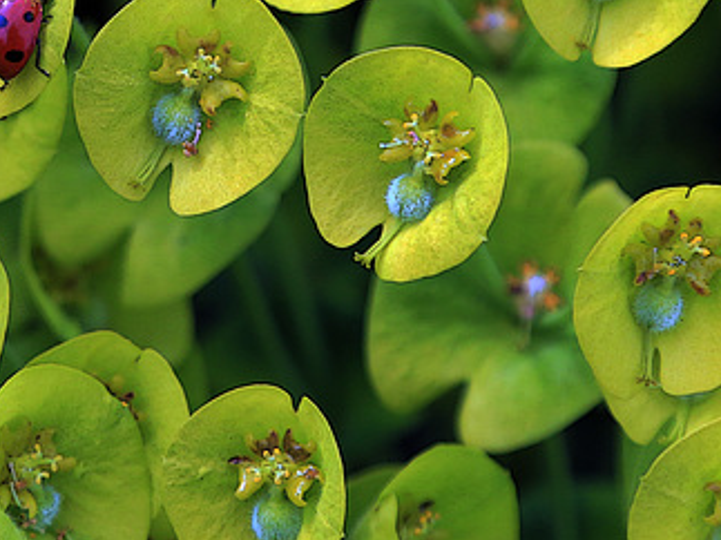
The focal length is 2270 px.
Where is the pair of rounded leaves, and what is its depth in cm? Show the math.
Position in the image: (501, 311)
Edges: (458, 436), (583, 157)
Apparent span = √((583 − 458)² + (436 − 157)²) = 306 px
True span ≈ 2.1 cm
Distance from the camera = focal length × true span ÷ apparent span = 2270 × 2.1 ÷ 306 = 15.6 cm
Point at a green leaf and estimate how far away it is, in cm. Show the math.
Position in the image: (139, 94)
Edges: (108, 184), (266, 7)
Apparent span = √((266 − 108)² + (184 − 7)²) = 237 px
True span ≈ 1.5 cm
Distance from the camera = focal length × true span ÷ apparent span = 2270 × 1.5 ÷ 237 = 14.4 cm
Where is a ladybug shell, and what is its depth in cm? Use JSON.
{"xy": [10, 30], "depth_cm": 14.5}
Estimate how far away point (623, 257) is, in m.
0.147
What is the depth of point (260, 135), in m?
0.147
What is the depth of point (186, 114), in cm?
14.9
